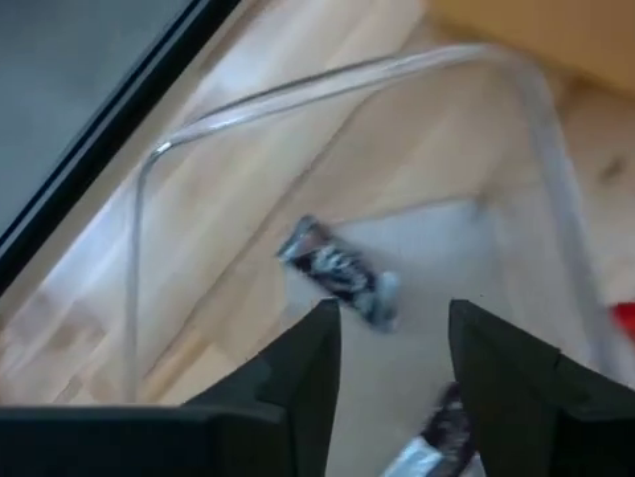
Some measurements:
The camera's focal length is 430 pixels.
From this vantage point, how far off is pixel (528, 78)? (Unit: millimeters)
~230 mm

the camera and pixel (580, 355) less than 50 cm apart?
yes

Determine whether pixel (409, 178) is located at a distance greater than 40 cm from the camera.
no

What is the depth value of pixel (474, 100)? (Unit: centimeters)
~23.9 cm

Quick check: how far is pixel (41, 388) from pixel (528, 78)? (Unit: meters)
~0.367 m

